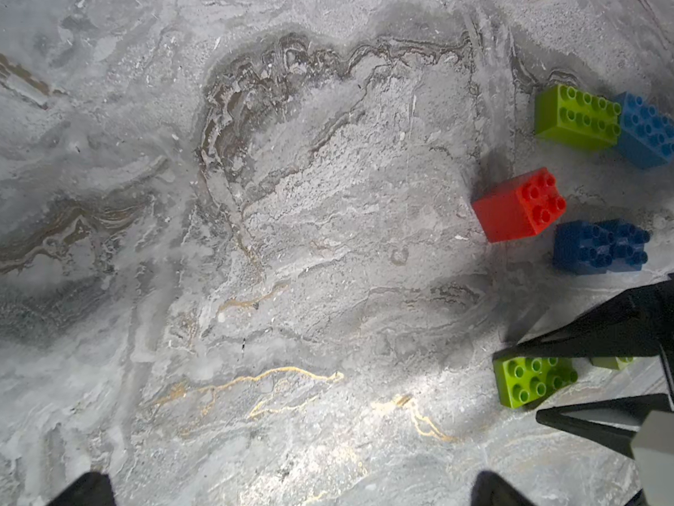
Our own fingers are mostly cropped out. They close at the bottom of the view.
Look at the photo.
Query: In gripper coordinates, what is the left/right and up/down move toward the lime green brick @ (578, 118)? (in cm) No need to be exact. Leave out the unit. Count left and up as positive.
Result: (-22, 6)
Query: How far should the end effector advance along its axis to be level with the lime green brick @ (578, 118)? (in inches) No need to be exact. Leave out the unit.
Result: 10
